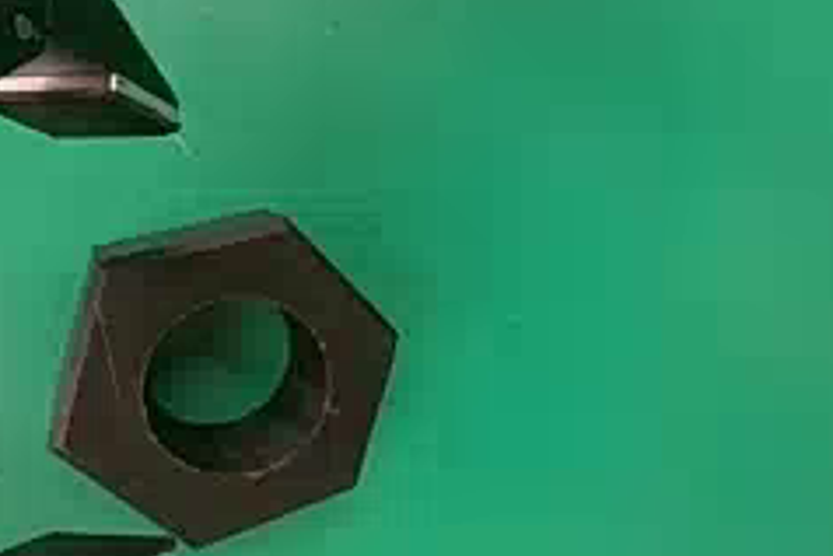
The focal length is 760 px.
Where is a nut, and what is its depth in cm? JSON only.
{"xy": [215, 477], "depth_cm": 21.4}
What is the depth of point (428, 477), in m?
0.299
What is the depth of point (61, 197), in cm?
22.6
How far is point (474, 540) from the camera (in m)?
0.315
